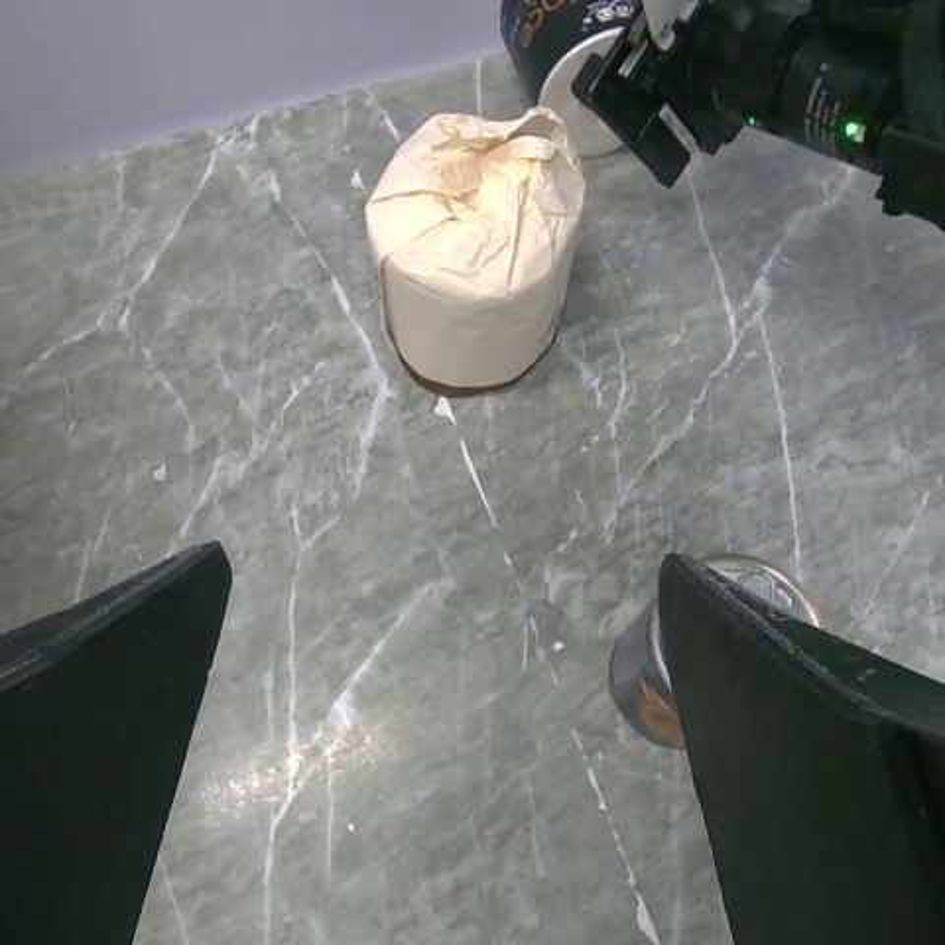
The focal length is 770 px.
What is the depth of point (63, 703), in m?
0.09
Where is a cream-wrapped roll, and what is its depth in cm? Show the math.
Position in the image: (475, 207)
Opposite edges: (470, 117), (487, 388)
Size in the image = sqrt((487 - 470)^2 + (388 - 117)^2) = 272 px
True size ≈ 15.1 cm
Distance from the camera = focal length * true size / size in the image = 770 * 15.1 / 272 = 42.7 cm
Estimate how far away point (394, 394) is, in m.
0.49
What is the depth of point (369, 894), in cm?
37.8
